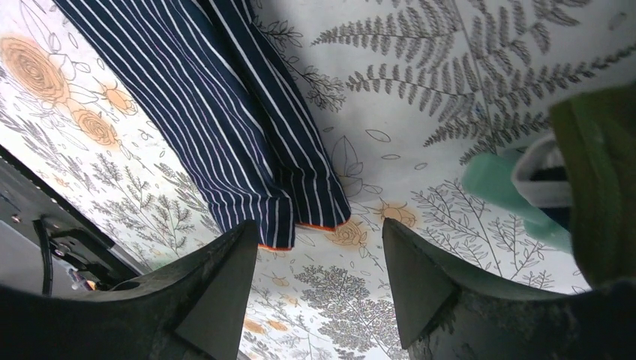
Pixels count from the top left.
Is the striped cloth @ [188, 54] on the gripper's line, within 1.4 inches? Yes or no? No
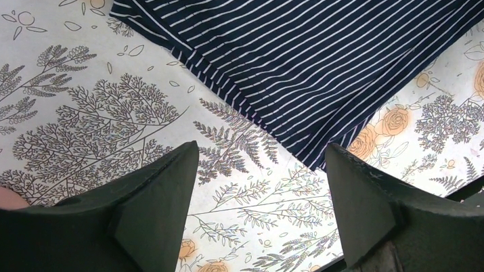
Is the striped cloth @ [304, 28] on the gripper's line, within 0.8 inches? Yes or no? No
